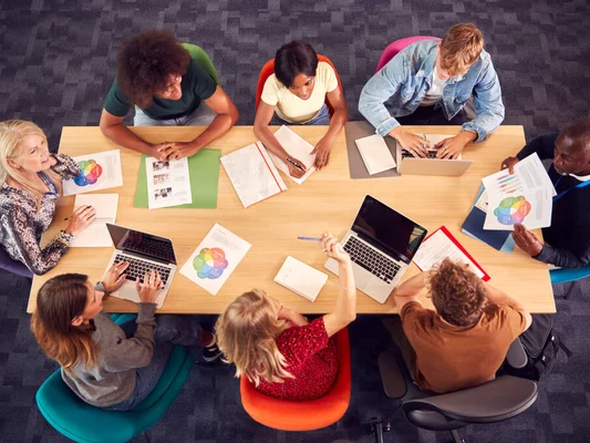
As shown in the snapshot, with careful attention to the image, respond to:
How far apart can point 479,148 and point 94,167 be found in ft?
6.12

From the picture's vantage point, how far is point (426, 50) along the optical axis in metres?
2.21

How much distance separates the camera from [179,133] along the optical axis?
2.29m

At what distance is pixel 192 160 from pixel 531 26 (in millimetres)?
2953

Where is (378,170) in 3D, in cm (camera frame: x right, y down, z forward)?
(40, -25, 217)

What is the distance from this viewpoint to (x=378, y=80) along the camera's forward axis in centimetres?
233

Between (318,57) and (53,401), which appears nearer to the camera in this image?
(53,401)

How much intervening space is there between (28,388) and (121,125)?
5.40 feet

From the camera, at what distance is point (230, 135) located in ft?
7.55

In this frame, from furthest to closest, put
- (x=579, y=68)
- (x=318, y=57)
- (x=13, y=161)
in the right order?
(x=579, y=68), (x=318, y=57), (x=13, y=161)

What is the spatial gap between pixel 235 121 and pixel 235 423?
5.47ft

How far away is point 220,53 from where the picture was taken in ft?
11.5

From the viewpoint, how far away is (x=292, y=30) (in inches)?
140

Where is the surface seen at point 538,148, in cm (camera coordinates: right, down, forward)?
(119, -35, 221)

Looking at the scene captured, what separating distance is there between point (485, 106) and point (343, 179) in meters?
0.85

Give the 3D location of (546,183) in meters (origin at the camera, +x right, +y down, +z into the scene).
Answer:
(1.08, -0.17, 1.95)

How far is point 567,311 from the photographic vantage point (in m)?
2.75

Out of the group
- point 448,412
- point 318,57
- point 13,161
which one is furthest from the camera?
point 318,57

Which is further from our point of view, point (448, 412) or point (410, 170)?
point (410, 170)

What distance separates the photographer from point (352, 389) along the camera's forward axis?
261 centimetres

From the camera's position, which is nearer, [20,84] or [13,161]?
[13,161]

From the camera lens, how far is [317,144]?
2227mm

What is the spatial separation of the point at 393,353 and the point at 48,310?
4.65 feet
